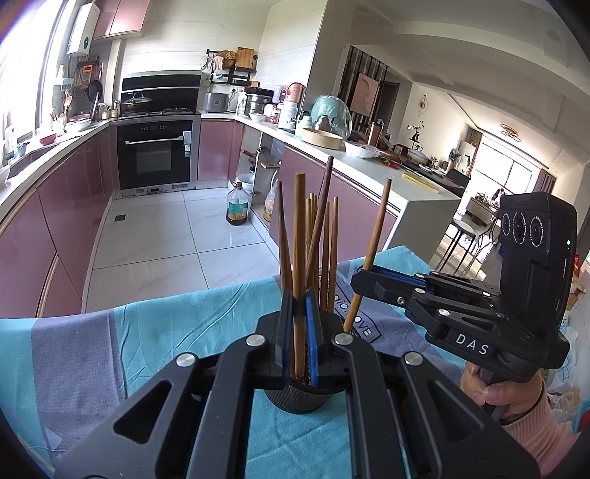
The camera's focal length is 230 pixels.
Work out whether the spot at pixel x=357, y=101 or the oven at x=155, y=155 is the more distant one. The spot at pixel x=357, y=101.
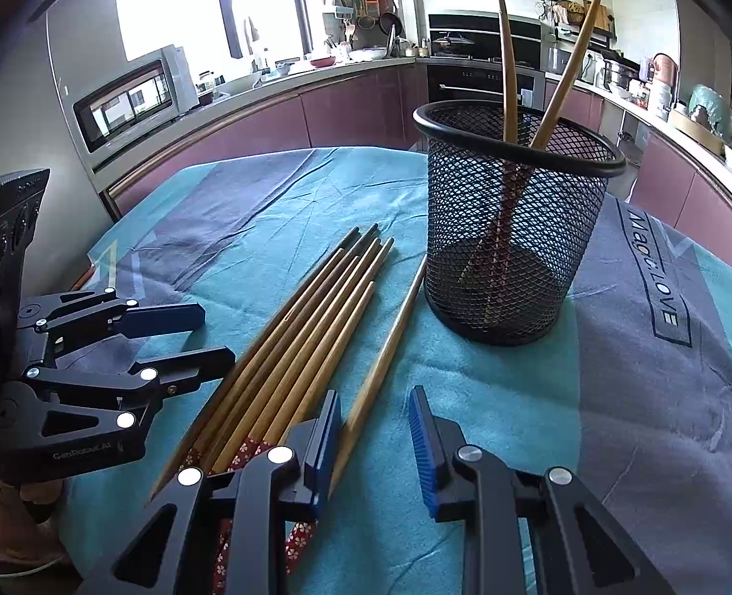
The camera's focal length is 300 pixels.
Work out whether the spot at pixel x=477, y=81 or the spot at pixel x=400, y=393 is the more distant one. The spot at pixel x=477, y=81.
